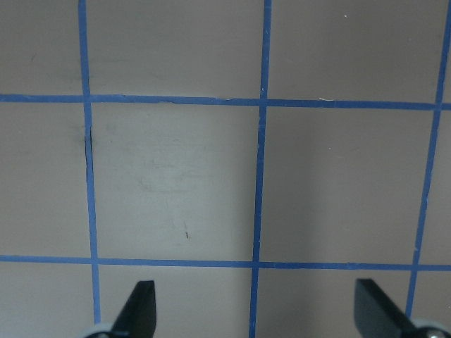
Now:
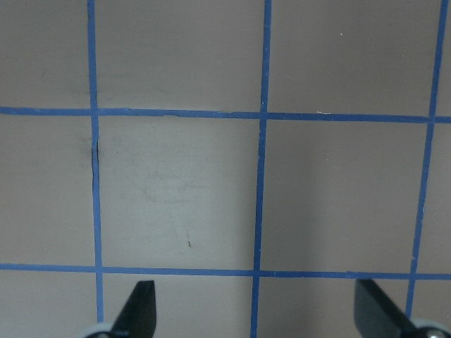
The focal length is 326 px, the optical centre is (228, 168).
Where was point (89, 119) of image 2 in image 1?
[81, 106]
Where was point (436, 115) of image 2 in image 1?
[443, 101]
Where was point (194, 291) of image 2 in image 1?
[192, 283]
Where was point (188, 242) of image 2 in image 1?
[186, 233]
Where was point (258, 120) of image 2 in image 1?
[257, 107]
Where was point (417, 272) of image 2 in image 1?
[420, 263]
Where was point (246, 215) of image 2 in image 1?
[246, 206]
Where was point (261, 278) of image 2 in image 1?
[260, 269]
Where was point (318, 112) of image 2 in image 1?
[321, 98]
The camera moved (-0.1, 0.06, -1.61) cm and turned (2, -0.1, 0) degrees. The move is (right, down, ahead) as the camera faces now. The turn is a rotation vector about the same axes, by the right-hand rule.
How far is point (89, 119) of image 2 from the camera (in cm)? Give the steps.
In image 1: (81, 106)
Lens distortion: small
Corrected for the turn = (81, 106) rotated by (-2, 0.1, 0) degrees = (83, 118)
Disparity in x = 83 - 89 = -6 px, too small to triangulate
Depth by eye ~ 46.6 cm
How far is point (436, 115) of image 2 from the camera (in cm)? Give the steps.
In image 1: (443, 101)
Lens distortion: small
Corrected for the turn = (443, 101) rotated by (-2, 0.1, 0) degrees = (442, 113)
Disparity in x = 442 - 436 = 6 px, too small to triangulate
Depth by eye ~ 46.5 cm
